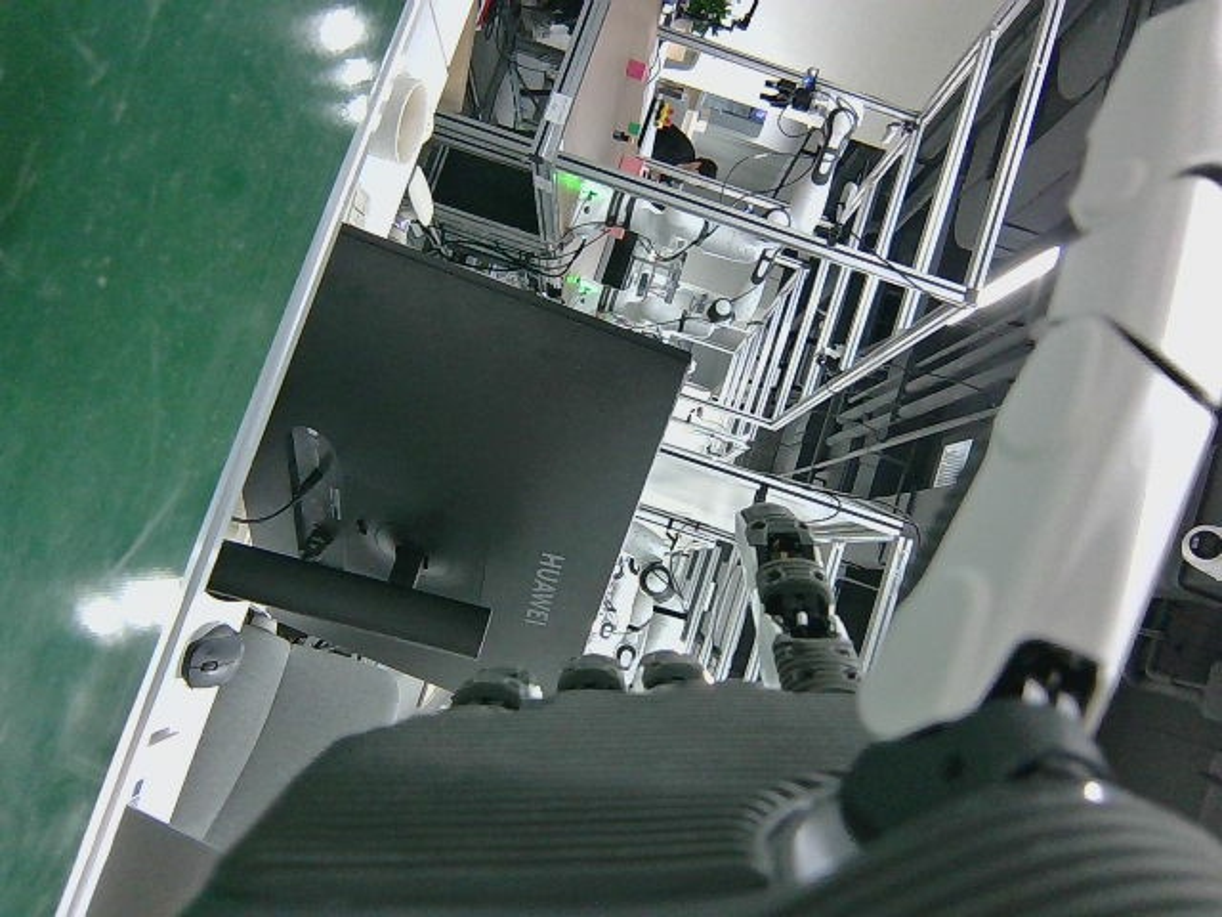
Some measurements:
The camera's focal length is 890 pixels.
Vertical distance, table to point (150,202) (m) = 0.00
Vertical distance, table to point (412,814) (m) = 0.09
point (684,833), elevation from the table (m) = 0.12
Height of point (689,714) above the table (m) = 0.12
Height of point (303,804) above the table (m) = 0.08
